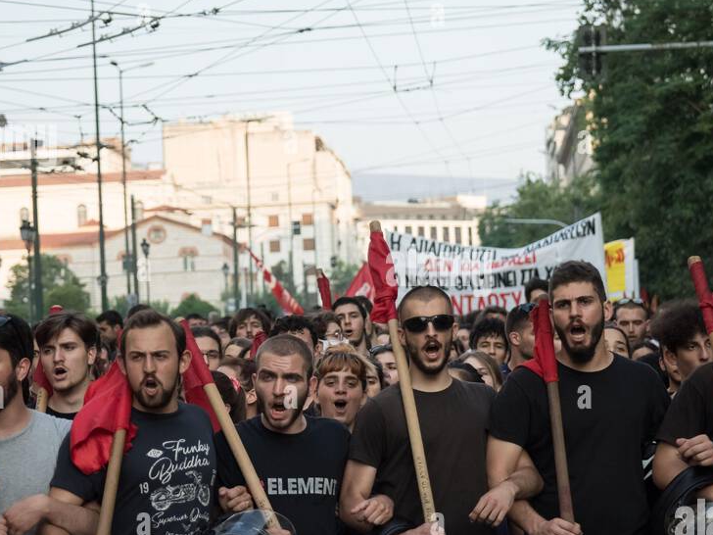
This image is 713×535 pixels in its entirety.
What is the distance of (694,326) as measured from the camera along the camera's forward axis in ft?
26.5

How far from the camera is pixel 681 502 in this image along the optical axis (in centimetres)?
625

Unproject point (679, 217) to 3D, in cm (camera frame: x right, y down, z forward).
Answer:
(577, -91, 3149)

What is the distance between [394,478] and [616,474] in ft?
2.71

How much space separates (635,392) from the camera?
6.65 m

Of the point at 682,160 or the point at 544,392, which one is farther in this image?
the point at 682,160

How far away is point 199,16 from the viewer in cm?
2107

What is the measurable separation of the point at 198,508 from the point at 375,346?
528 centimetres

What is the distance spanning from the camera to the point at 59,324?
8031 millimetres

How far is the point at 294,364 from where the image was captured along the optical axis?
6487 mm

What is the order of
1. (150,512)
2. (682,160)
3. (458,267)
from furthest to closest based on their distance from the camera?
1. (682,160)
2. (458,267)
3. (150,512)

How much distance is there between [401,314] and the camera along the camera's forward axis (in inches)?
272

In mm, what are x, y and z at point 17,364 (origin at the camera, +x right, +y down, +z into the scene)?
(-1184, 341, 6238)

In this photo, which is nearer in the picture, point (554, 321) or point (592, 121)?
point (554, 321)

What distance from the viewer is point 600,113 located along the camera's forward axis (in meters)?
32.9

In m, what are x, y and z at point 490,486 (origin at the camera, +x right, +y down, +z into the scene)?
(0.50, 0.82, 6.64)

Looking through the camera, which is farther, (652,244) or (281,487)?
(652,244)

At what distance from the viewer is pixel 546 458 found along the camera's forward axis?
662 centimetres

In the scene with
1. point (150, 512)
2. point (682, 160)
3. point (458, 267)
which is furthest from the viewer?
point (682, 160)

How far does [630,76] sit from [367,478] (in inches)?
1013

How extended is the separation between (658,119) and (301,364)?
24.6 metres

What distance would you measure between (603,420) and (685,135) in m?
24.1

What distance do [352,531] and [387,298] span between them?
895 millimetres
